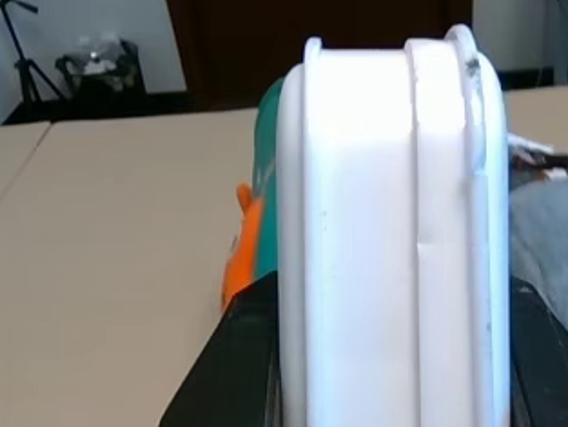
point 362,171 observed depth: 9.0 centimeters
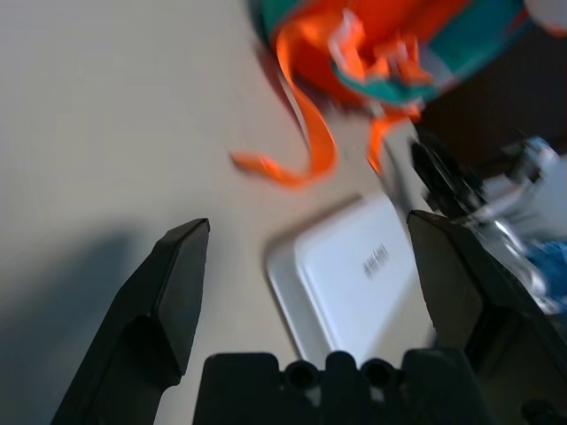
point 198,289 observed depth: 11.3 centimeters
